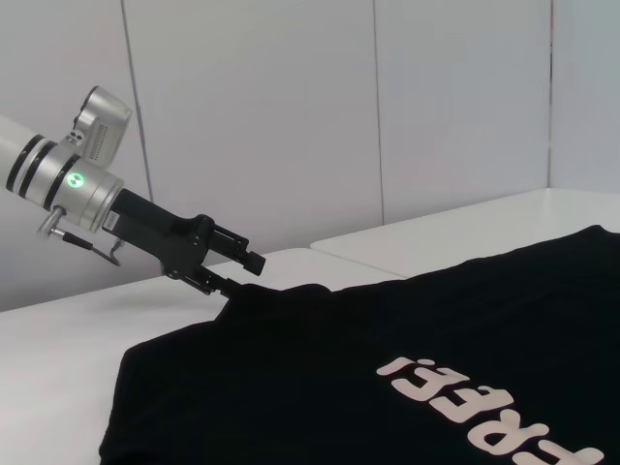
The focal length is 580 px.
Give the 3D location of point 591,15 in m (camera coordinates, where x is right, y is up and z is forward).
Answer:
(0.486, 0.387, 1.044)

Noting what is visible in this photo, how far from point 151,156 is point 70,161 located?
271 mm

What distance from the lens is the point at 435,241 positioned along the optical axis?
86.6cm

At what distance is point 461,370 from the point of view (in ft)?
1.50

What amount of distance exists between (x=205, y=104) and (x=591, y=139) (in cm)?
70.5

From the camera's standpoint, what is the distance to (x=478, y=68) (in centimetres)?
106.1

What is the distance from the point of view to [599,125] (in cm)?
107.0

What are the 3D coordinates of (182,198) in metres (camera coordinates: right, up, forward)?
(-0.194, 0.053, 0.855)

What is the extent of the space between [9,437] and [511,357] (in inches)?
14.97

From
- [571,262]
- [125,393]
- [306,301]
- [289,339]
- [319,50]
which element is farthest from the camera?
[319,50]

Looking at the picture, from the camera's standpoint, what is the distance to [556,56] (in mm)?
1115

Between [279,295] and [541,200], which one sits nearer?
[279,295]

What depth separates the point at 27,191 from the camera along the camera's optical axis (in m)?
0.55

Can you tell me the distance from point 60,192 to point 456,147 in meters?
0.73

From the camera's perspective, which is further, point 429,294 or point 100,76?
point 100,76

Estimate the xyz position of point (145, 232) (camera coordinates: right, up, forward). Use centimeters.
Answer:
(-16.8, 0.2, 58.2)

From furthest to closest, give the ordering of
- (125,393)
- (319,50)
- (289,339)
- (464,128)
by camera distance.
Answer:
(464,128), (319,50), (289,339), (125,393)

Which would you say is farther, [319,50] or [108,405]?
[319,50]

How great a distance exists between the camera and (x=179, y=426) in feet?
1.32

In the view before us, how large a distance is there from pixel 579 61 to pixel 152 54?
0.76m

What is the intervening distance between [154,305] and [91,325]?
0.07 meters

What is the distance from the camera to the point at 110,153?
587 millimetres

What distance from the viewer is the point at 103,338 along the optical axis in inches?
23.26
